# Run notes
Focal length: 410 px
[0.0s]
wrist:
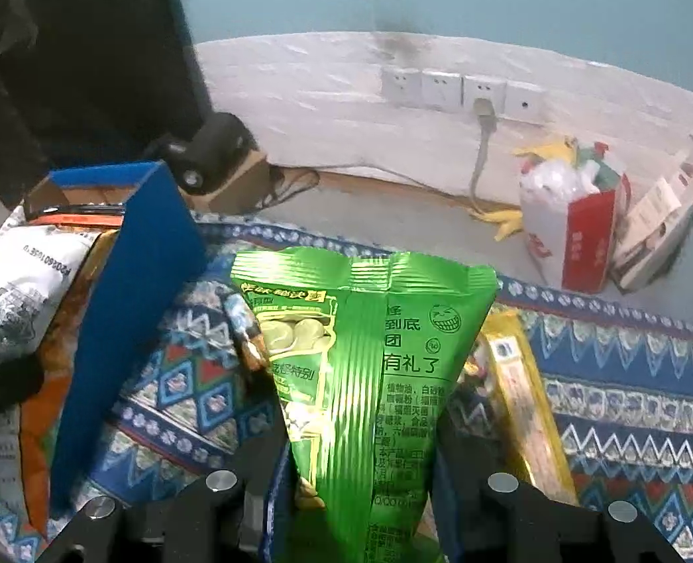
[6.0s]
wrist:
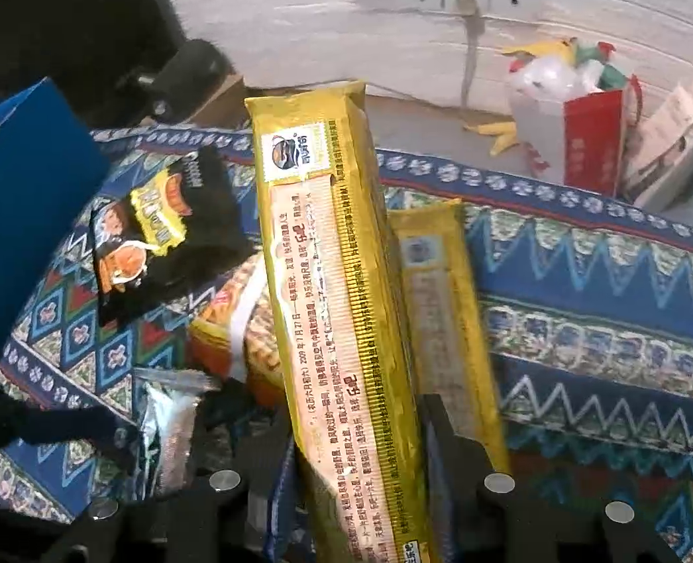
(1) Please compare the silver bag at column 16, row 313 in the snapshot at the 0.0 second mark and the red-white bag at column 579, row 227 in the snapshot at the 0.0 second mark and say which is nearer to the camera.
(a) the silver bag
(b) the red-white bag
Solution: a
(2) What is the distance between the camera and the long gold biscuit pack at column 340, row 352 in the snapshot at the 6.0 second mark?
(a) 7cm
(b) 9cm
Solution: b
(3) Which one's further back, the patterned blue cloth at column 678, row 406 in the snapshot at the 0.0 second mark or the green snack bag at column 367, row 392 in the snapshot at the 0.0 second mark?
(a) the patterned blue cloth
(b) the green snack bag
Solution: a
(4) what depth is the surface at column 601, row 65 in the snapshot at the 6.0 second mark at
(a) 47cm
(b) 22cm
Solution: a
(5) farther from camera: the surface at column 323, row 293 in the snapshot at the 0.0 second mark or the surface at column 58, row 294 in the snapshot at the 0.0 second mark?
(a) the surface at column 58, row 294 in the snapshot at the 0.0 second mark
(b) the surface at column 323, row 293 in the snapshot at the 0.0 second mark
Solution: a
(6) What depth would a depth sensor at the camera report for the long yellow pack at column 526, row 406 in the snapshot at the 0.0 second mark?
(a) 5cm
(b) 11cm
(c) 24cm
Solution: c
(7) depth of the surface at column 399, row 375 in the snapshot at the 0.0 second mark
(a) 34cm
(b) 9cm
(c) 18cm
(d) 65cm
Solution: b
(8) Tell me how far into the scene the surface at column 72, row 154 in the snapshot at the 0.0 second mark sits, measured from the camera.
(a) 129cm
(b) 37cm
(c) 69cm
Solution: c
